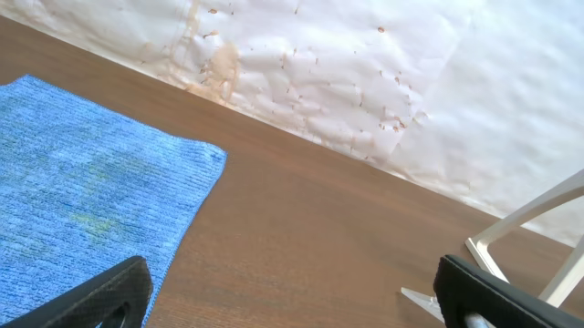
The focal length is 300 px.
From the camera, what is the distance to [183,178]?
36.5 centimetres

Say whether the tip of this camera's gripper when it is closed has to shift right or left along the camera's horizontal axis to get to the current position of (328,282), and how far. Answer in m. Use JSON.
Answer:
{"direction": "right", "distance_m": 0.047}

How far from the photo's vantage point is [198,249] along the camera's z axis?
0.29 m

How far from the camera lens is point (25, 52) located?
1.515 feet

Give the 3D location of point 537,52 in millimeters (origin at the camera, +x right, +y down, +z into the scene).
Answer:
(465, -208, 542)

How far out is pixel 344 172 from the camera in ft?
1.85

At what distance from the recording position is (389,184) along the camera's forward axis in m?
0.60

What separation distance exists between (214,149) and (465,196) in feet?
1.92

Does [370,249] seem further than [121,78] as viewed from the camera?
No

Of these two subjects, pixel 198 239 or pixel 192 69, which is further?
pixel 192 69

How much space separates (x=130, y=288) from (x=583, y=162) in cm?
88.4

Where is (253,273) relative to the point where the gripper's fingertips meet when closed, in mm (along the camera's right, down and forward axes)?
(-32, 73, 198)

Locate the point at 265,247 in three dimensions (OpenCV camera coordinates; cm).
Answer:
(-2.3, 9.2, 33.0)

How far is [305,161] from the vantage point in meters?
0.54

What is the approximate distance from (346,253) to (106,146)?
1.063 ft

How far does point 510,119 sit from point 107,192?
2.353 feet

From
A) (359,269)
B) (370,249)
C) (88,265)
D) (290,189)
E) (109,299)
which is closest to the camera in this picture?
(109,299)

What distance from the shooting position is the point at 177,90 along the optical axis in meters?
0.57

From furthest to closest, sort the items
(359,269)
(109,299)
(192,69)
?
(192,69), (359,269), (109,299)

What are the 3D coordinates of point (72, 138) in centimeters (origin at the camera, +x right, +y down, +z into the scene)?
(-25.0, -3.2, 34.4)

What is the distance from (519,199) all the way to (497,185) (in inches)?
2.79

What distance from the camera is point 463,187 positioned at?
0.67 meters

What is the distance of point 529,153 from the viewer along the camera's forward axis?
24.80 inches

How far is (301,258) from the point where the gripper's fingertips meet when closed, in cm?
25.2

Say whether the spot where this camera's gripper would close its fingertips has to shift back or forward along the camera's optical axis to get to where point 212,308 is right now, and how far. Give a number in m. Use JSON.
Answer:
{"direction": "forward", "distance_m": 0.153}

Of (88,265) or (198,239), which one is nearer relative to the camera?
(88,265)

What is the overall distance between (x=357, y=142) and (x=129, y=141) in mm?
432
